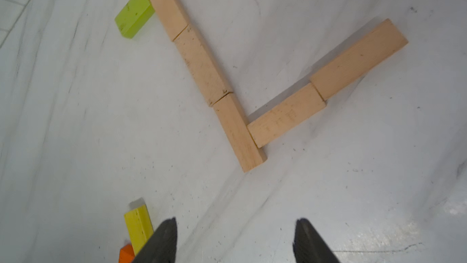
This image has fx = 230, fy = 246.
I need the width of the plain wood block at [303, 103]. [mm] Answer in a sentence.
A gripper closing on the plain wood block at [303, 103] needs an opening of about 25 millimeters.

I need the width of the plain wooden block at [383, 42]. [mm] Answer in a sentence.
A gripper closing on the plain wooden block at [383, 42] needs an opening of about 24 millimeters.

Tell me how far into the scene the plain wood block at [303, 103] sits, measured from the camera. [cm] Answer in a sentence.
Seen from the camera, the plain wood block at [303, 103] lies at a depth of 21.0 centimeters.

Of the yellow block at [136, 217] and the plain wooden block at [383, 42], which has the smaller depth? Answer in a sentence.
Of the yellow block at [136, 217] and the plain wooden block at [383, 42], the camera is closer to the plain wooden block.

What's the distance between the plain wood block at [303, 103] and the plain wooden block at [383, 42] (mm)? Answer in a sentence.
Between the plain wood block at [303, 103] and the plain wooden block at [383, 42], the distance is 77 millimeters.

